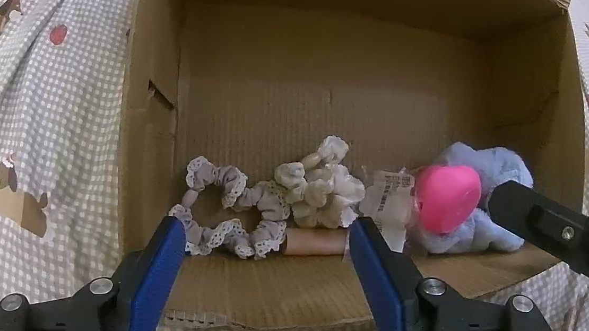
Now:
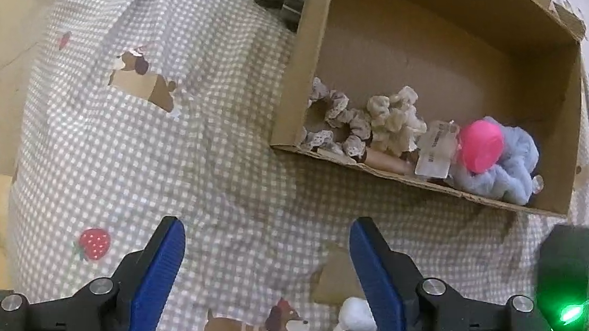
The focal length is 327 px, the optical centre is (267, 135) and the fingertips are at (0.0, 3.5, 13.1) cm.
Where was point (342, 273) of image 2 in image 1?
out of view
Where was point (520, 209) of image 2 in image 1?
[511, 267]
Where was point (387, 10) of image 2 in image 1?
[289, 29]
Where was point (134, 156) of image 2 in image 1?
[24, 290]
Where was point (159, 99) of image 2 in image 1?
[30, 224]
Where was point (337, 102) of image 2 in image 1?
[230, 186]
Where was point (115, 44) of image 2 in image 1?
out of view
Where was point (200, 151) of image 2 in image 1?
[80, 278]
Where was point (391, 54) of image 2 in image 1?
[305, 91]
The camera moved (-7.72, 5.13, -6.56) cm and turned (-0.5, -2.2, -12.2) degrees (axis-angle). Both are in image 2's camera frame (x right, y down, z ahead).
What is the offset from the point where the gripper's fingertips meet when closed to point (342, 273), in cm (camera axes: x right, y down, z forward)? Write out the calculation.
In image 1: out of view, so can't triangulate
Depth by eye ≈ 22.1 cm
Right of the camera ≈ 5.6 cm
Down from the camera ≈ 10.2 cm
Offset = (right, down, depth) - fingertips = (5.6, 10.2, 22.1) - (0.0, 3.5, 13.1) = (5.6, 6.7, 9.0) cm
Between the fingers? no
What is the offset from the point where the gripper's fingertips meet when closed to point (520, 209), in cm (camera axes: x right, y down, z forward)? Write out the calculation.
In image 1: (511, 267)
Lens distortion: too large to triangulate
Depth by eye ≈ 19.8 cm
Right of the camera ≈ 20.1 cm
Down from the camera ≈ 5.9 cm
Offset = (right, down, depth) - fingertips = (20.1, 5.9, 19.8) - (0.0, 3.5, 13.1) = (20.1, 2.4, 6.7) cm
Between the fingers? no
